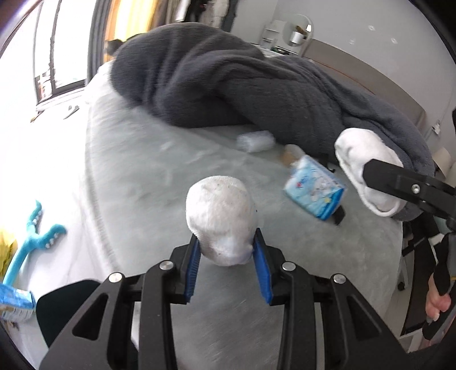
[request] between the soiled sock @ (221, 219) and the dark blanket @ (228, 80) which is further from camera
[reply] The dark blanket, by depth.
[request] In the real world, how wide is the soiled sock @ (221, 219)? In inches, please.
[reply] Just about 1.8 in.
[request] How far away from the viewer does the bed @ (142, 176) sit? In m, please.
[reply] I'd say 0.180 m.
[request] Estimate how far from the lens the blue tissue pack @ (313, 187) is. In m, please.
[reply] Maybe 0.199 m.
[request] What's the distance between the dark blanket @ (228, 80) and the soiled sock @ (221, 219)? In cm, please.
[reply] Close to 21.4 cm.
